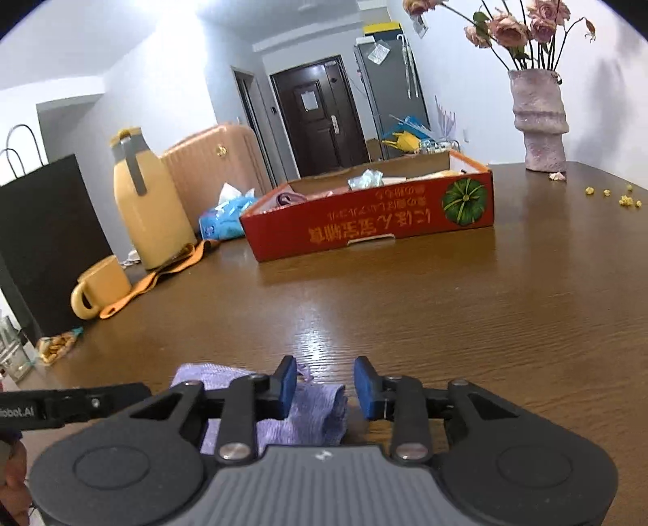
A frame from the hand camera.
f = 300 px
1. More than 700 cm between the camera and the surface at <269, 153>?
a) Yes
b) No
b) No
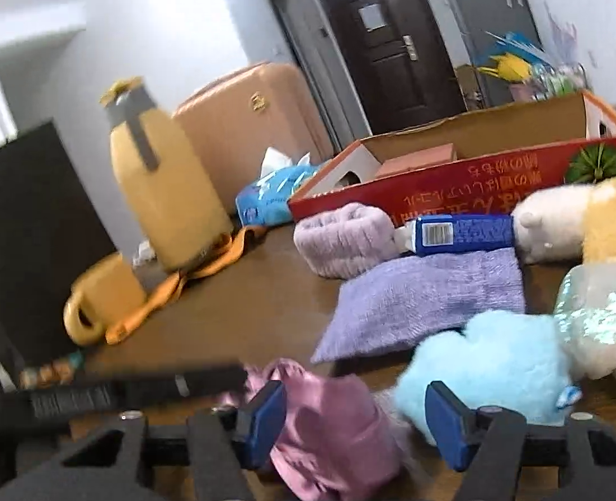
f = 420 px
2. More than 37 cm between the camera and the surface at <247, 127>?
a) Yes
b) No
a) Yes
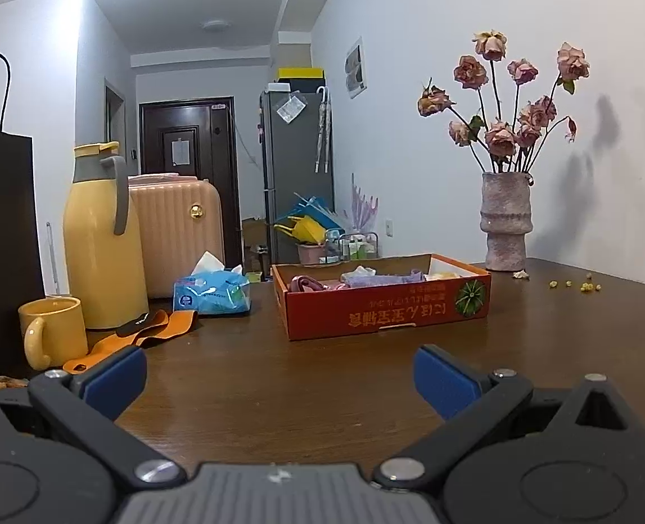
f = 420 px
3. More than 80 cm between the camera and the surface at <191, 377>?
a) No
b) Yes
a) No
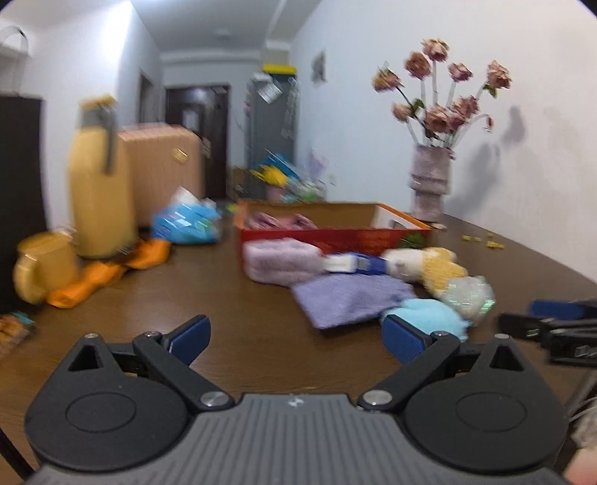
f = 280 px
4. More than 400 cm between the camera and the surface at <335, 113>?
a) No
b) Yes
a) No
